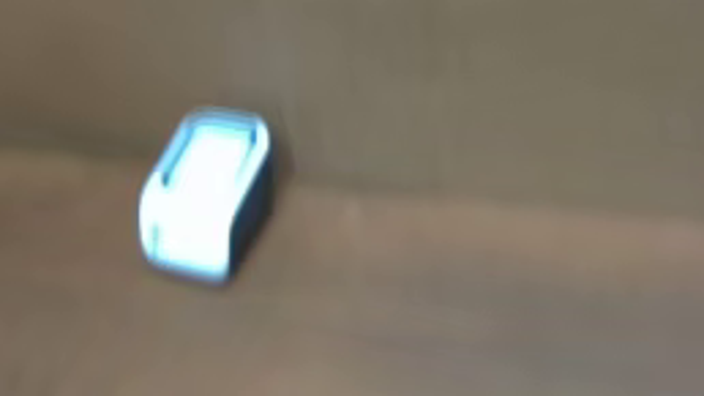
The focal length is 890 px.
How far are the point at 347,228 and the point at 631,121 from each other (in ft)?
0.87

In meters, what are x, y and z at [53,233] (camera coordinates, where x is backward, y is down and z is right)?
(-0.860, 0.035, -0.294)

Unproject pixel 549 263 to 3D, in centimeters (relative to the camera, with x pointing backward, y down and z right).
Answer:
(-76.3, 5.3, 16.3)

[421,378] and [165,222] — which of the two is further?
[165,222]

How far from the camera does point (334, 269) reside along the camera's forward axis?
0.79 metres

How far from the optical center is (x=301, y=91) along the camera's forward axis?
0.80 m

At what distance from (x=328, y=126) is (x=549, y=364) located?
0.925ft

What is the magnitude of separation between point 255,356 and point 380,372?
0.10m

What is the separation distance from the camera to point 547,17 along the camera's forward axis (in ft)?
2.21

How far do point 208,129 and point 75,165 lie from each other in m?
0.20

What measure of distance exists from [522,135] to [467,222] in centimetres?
9.7

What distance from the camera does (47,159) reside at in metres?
0.94

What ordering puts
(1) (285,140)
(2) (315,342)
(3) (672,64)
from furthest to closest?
1. (1) (285,140)
2. (2) (315,342)
3. (3) (672,64)

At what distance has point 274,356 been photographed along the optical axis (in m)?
0.73

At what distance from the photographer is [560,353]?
2.297 feet

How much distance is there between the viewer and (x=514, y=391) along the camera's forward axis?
2.235 feet

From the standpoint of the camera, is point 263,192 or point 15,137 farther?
point 15,137

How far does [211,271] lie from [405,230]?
177mm

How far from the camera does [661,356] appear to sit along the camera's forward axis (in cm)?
68.9

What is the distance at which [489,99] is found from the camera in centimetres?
74.4

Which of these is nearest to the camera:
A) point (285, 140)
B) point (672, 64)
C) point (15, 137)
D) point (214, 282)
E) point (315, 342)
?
point (672, 64)

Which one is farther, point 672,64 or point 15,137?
point 15,137

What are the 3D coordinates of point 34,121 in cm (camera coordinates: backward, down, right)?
(-94.4, -8.3, -34.8)
